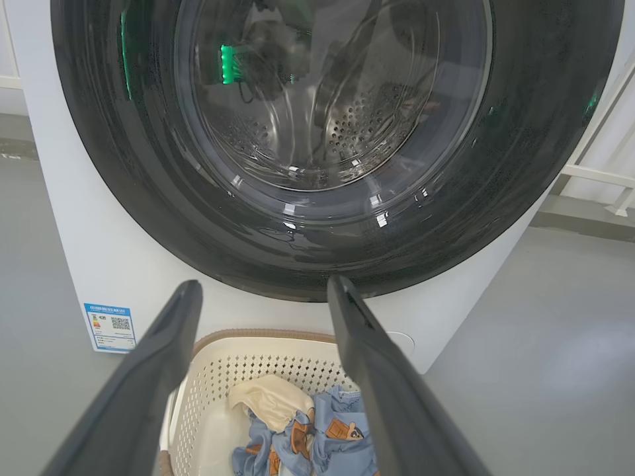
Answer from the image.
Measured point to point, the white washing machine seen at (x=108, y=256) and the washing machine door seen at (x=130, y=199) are 11.6 cm apart.
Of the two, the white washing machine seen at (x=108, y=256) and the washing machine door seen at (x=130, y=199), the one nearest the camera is the washing machine door.
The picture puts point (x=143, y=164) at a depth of 28.9 cm.
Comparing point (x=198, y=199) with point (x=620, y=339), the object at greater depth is point (x=620, y=339).
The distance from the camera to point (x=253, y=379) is 45.1 cm.
